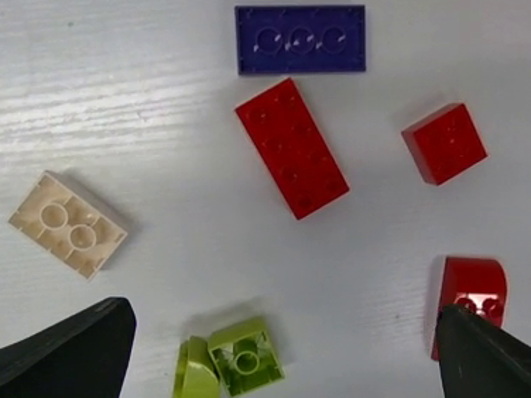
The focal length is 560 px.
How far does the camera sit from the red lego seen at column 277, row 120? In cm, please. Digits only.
26.8
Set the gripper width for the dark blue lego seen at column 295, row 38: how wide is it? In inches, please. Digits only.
1.2
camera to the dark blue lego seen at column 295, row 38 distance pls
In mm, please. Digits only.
271
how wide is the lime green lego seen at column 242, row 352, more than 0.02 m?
yes
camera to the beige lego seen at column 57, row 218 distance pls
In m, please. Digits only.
0.262
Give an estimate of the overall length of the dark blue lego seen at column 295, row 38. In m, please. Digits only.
0.063
